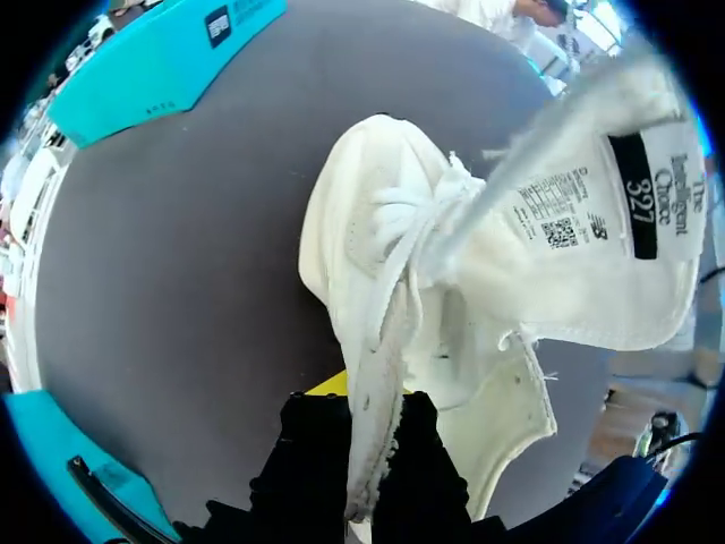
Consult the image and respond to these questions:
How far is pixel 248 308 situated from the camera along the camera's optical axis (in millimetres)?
153

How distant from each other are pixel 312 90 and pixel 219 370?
273 millimetres

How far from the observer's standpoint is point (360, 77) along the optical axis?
203 millimetres

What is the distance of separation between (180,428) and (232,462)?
0.052m

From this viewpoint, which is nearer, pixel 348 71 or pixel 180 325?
pixel 180 325

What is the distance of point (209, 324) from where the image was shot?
0.147 metres

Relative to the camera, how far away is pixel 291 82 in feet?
0.624

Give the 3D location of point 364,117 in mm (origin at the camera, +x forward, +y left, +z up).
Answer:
(192, -4, 153)

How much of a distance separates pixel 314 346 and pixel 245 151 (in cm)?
17.2

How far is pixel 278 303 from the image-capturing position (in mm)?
157

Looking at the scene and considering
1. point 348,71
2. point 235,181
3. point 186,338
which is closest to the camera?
point 186,338

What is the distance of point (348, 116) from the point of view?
0.190 metres

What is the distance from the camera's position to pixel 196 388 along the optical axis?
137 millimetres

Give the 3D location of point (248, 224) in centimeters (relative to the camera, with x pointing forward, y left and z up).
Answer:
(16.2, 8.3, 3.9)

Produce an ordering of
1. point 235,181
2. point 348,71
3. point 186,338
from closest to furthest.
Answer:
point 186,338 < point 235,181 < point 348,71

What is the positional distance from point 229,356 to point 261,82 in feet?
0.920

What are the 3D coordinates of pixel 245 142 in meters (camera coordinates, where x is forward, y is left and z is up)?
(0.172, 0.103, 0.121)

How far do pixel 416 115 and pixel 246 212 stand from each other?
19.2 cm

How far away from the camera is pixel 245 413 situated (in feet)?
0.461

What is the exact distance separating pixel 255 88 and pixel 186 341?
25.9cm

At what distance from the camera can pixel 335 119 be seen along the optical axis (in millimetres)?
188

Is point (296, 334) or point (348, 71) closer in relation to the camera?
point (296, 334)
